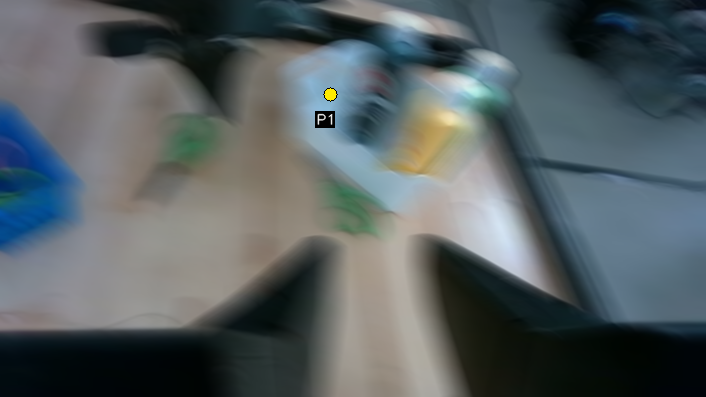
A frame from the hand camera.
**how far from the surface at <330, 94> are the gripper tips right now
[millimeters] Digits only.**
405

